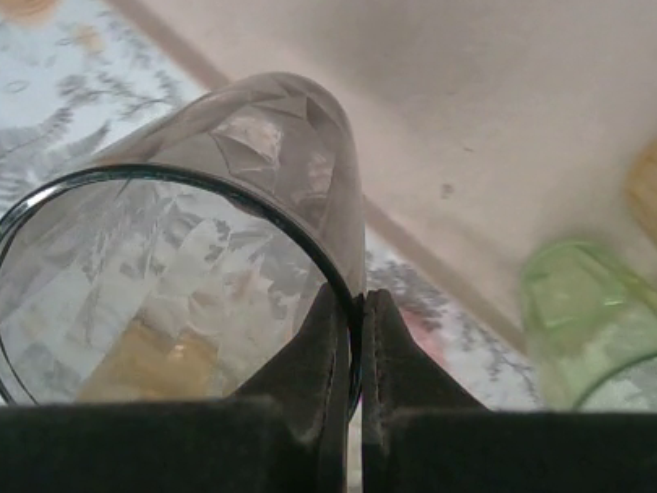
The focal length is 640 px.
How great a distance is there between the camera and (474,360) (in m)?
0.380

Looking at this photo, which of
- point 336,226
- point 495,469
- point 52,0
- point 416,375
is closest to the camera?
point 495,469

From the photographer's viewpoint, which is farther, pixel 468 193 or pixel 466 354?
pixel 466 354

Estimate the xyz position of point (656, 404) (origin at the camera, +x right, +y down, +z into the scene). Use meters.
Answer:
(0.118, 0.057, 0.224)

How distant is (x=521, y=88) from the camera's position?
1.051ft

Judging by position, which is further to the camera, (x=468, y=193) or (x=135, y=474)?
(x=468, y=193)

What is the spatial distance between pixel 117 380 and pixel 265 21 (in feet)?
0.705

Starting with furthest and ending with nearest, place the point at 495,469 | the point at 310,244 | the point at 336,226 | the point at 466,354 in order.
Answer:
the point at 466,354
the point at 336,226
the point at 310,244
the point at 495,469

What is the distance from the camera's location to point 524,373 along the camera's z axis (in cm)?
38.1

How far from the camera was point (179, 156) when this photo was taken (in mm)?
127

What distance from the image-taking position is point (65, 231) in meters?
0.153

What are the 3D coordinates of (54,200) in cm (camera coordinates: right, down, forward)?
(-5.8, -1.0, 13.8)

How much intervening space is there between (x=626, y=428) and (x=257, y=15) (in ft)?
1.035

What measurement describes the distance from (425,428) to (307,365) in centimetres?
6.0

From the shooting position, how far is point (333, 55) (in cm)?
32.2

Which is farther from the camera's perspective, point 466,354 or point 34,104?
point 466,354

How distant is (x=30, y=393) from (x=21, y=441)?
0.412 ft

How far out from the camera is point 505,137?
330mm

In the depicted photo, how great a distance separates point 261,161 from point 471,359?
26.8cm

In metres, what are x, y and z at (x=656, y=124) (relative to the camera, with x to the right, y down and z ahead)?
(0.172, -0.064, 0.321)

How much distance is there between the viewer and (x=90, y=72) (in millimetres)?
338

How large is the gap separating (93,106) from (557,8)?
0.246 metres

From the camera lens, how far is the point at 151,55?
333 millimetres
